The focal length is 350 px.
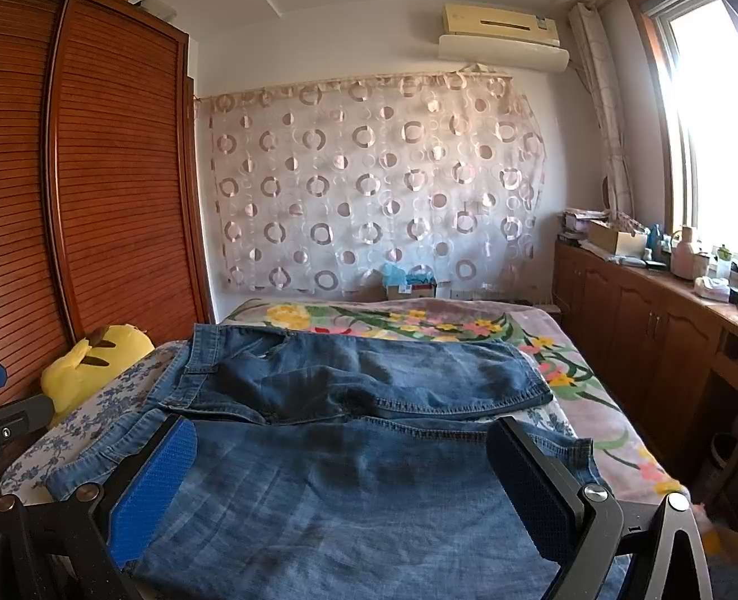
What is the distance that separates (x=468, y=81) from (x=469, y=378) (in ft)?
7.145

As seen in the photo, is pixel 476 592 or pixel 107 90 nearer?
pixel 476 592

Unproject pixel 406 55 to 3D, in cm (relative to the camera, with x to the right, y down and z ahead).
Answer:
(27.4, -157.6, 182.1)

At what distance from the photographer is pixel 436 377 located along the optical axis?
29.0 cm

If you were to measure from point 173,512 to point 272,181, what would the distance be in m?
2.216

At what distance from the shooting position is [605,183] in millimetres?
1811

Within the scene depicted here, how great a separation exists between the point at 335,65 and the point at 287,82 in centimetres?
33.2

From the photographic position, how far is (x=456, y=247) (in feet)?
6.847

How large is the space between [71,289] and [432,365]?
39.21 inches

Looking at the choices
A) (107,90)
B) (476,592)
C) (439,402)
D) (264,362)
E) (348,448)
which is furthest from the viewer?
(107,90)

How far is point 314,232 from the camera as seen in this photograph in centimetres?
216.0

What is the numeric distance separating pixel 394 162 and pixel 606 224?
51.01 inches

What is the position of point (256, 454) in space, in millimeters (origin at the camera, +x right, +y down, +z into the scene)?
(-70, 97, 195)

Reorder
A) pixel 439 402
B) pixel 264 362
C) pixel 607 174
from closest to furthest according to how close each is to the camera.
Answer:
1. pixel 439 402
2. pixel 264 362
3. pixel 607 174

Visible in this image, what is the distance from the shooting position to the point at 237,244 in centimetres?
222.5

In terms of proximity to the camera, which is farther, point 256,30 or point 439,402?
point 256,30

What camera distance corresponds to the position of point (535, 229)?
1978mm

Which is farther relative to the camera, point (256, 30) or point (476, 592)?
point (256, 30)

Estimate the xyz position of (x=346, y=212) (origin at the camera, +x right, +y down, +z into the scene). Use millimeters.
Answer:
(-134, -548, 2113)

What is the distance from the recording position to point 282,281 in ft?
7.397

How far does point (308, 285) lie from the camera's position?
7.351ft

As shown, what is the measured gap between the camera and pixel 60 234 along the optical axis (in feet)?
2.197

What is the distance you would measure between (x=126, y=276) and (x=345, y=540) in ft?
3.867
